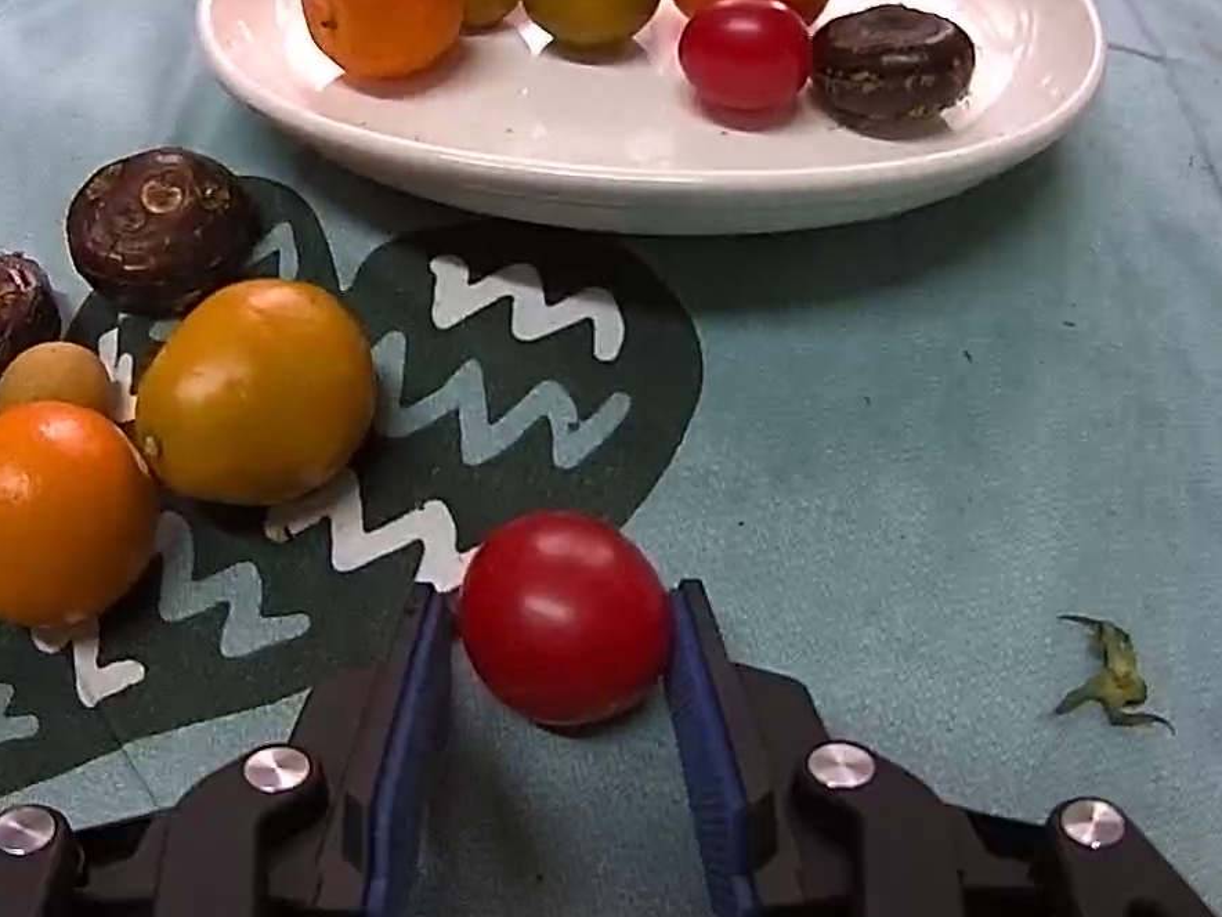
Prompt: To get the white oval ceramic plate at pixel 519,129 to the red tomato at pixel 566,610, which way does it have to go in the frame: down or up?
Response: down

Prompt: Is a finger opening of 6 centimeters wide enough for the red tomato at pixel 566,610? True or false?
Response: true

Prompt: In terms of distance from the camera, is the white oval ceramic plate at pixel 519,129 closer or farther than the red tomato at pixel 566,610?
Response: farther

